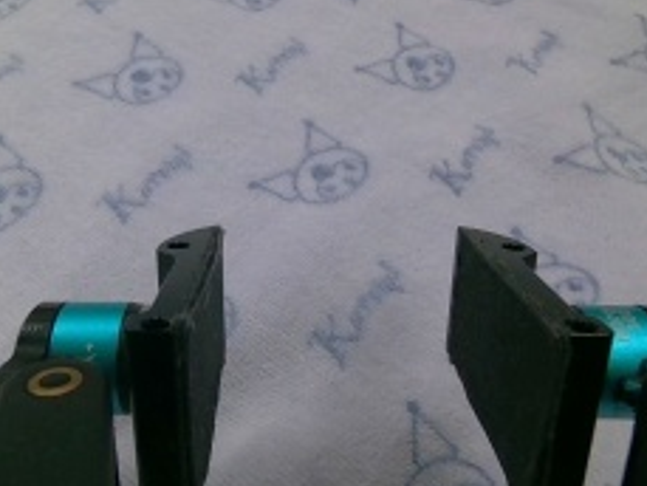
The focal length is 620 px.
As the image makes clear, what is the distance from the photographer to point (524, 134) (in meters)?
0.184

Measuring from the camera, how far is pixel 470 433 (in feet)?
0.429

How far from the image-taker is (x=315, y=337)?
0.139 metres

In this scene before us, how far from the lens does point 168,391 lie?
7.1 centimetres

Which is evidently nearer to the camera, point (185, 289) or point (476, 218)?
point (185, 289)

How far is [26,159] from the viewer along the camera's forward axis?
0.159m

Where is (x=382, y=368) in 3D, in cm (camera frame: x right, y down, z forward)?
(1.3, 2.8, 13.7)

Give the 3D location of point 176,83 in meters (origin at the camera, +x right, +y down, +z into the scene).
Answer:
(-0.044, -0.048, 0.181)

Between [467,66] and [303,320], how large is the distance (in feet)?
0.350

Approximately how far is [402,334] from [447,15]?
125 millimetres

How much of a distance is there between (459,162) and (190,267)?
0.351ft

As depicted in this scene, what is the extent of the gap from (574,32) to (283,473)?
0.580 ft

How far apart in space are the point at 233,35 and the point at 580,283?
12.7 centimetres

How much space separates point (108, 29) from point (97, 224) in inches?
3.02

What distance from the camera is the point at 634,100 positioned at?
0.649ft

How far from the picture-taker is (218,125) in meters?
0.173

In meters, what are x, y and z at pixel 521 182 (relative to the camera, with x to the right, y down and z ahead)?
(0.054, -0.017, 0.173)

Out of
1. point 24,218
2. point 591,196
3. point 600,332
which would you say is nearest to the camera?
point 600,332

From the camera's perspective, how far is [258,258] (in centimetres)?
14.9

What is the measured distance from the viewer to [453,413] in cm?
13.3

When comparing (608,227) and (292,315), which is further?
(608,227)

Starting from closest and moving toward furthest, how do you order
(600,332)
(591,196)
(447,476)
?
(600,332) < (447,476) < (591,196)

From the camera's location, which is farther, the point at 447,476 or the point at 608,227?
the point at 608,227
